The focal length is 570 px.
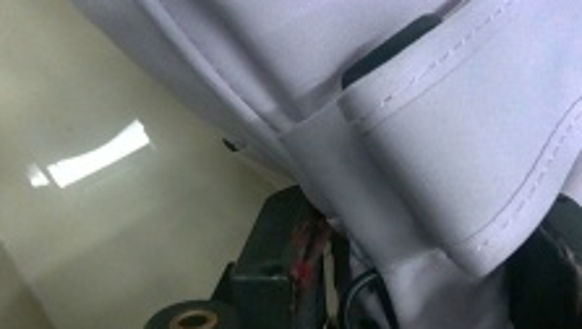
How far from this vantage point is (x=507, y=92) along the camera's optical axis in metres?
0.089

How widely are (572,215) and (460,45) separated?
3.1cm

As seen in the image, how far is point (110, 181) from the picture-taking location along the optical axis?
16.1 centimetres

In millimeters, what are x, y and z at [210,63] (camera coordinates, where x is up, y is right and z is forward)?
(14, -11, 84)

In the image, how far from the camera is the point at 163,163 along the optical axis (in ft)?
0.536

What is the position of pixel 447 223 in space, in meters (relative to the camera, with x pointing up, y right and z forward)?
(-0.009, 0.025, 0.089)

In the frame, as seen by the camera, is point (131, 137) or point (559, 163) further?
point (131, 137)

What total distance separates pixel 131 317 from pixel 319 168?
9.3 centimetres

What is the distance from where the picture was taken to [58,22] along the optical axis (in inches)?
6.69

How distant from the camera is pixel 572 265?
0.227 feet

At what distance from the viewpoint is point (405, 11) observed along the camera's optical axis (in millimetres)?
80

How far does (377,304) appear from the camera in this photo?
0.282ft

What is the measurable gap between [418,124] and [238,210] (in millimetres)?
96

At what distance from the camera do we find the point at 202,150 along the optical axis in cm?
16.5

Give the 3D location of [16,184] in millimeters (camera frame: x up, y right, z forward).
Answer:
(-6, -72, 159)

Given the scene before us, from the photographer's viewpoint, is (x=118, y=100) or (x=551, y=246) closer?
(x=551, y=246)

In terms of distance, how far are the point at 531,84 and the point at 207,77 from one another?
0.052 meters

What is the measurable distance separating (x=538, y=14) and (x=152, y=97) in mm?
109

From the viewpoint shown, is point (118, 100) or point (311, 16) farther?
point (118, 100)

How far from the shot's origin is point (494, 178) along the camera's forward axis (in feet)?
0.287
